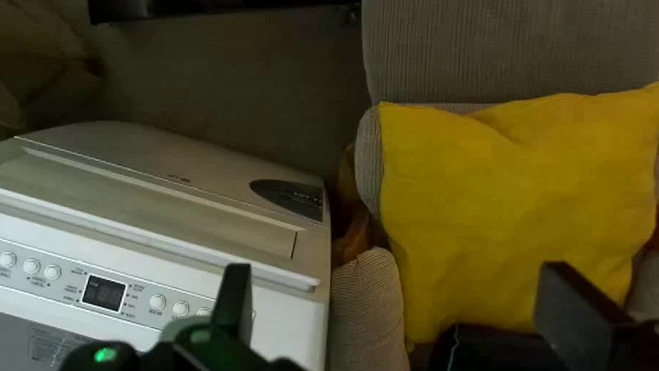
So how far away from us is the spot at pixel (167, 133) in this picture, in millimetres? 1113 mm
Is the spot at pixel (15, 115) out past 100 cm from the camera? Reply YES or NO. NO
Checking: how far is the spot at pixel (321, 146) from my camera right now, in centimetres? 139 cm
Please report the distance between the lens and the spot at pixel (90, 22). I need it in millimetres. 1238 mm
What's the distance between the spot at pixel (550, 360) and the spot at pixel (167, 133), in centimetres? 84 cm
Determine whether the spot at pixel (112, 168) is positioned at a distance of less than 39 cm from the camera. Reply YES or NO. NO
